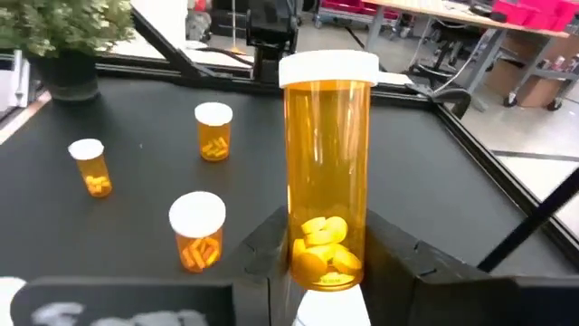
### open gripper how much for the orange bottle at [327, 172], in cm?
About 2.3cm, judging by the image.

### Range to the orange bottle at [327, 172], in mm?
I'd say 79mm.

